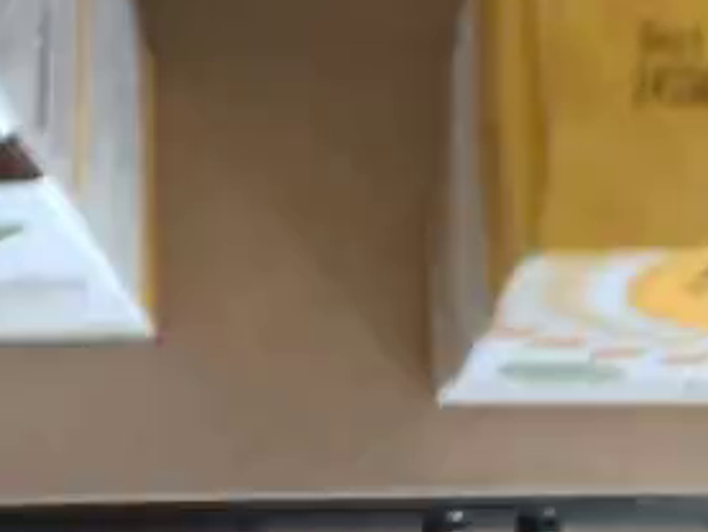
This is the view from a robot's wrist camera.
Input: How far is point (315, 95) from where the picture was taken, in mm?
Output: Approximately 298 millimeters.
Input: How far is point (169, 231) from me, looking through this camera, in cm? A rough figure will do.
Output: Approximately 29 centimeters.
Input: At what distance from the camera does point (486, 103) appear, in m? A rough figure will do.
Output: Close to 0.18 meters.
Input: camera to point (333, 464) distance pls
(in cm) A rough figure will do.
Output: Estimated at 28 centimeters.
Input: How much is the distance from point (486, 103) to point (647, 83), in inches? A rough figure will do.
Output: It's about 1 inch.
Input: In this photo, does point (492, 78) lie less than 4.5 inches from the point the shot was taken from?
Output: no
